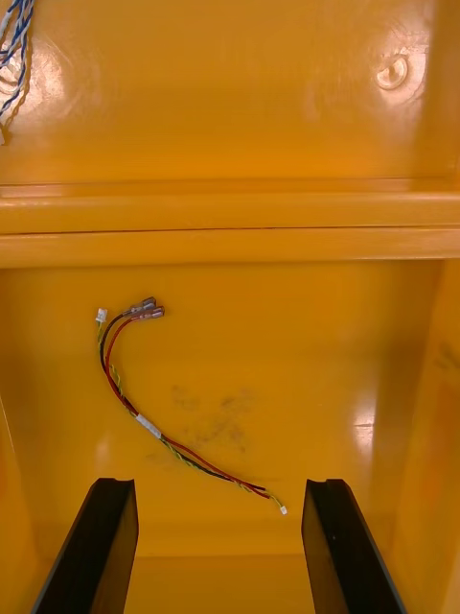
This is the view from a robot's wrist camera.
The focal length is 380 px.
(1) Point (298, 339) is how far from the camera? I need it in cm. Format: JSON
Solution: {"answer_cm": 25.5}
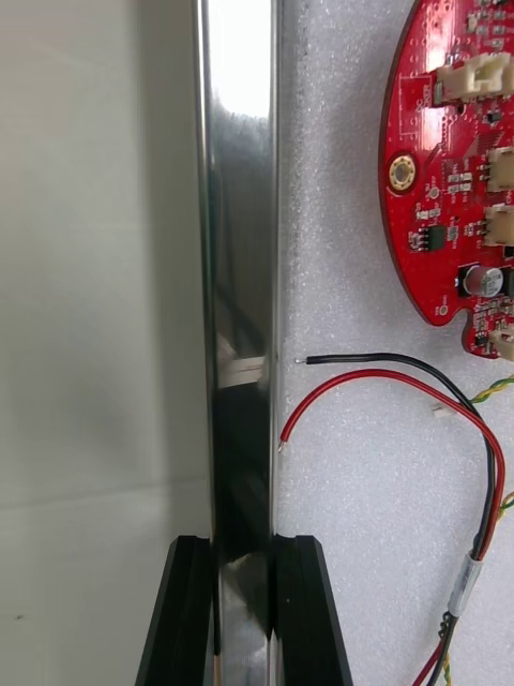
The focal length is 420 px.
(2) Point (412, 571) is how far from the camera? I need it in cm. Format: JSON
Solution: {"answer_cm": 16.1}
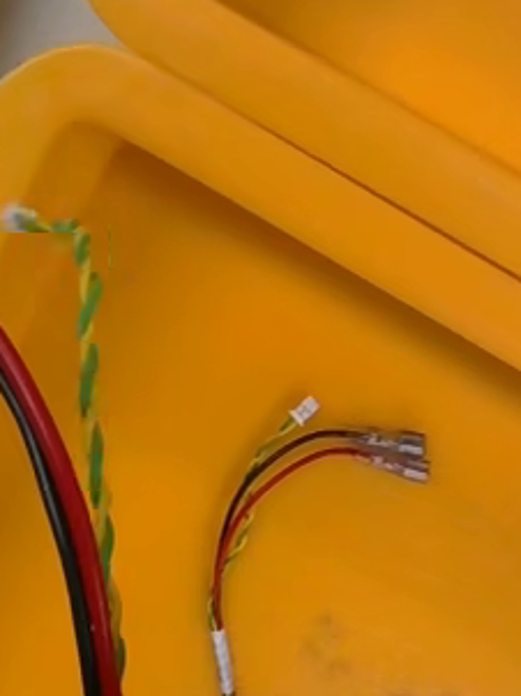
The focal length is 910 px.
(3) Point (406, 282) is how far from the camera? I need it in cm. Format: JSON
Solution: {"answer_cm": 19.7}
